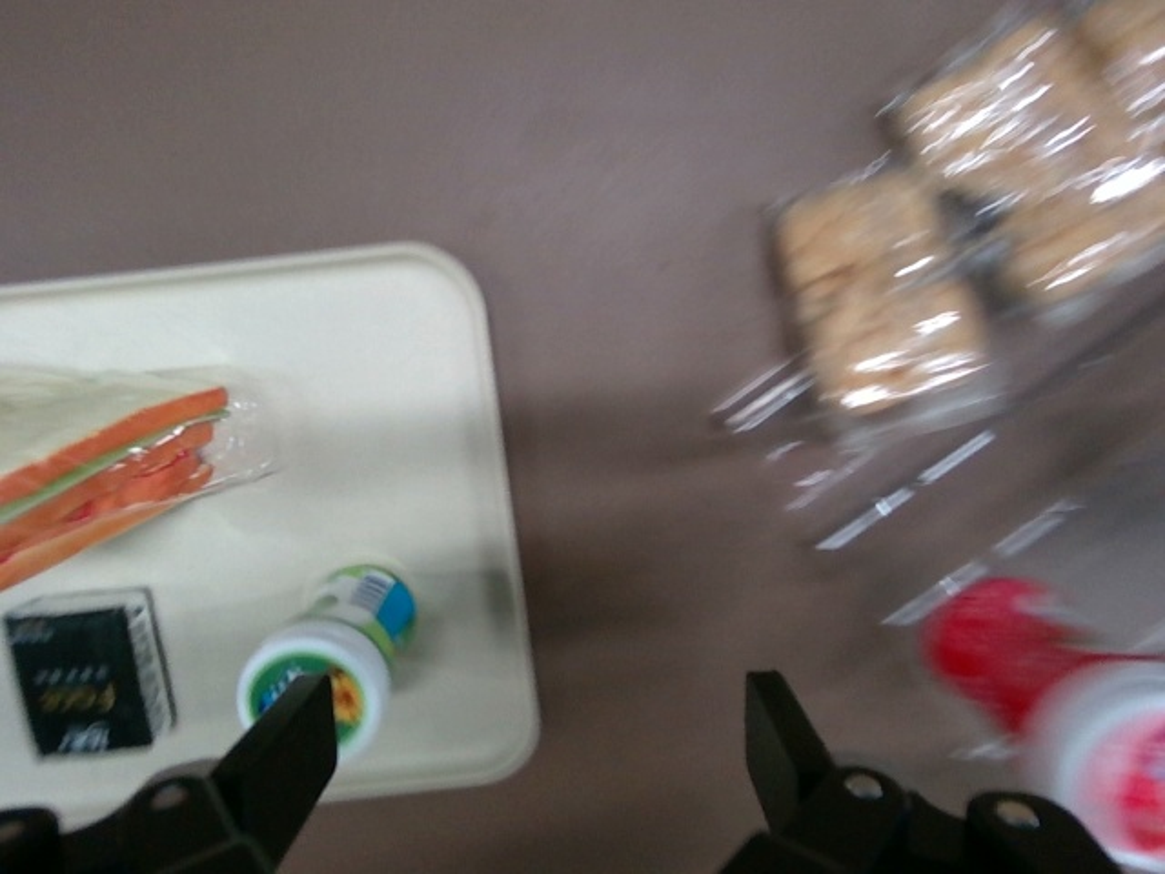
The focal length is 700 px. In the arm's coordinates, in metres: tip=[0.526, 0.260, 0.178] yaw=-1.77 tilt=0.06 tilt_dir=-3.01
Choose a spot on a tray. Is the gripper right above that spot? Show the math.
Tray: at (364, 365)
Going straight down, the gripper lands at: (564, 480)
Offset right in the image ≈ -0.089 m
Offset up in the image ≈ 0.057 m
Image right, in the arm's axes = (cos(yaw), sin(yaw)) = (cos(-1.77), sin(-1.77)) = (-0.198, -0.980)
Image up, in the arm's axes = (-sin(yaw), cos(yaw)) = (0.980, -0.198)
Move = offset right · image right + offset up · image up = -0.089 · (-0.198, -0.980) + 0.057 · (0.980, -0.198) = (0.073, 0.076) m
Target = tip + move = (0.526, 0.260) + (0.073, 0.076) = (0.599, 0.336) m
Length of the move = √(0.073² + 0.076²) = 0.105 m
Lined up (within 0.02 m)? 0.105 ≥ 0.02, so no
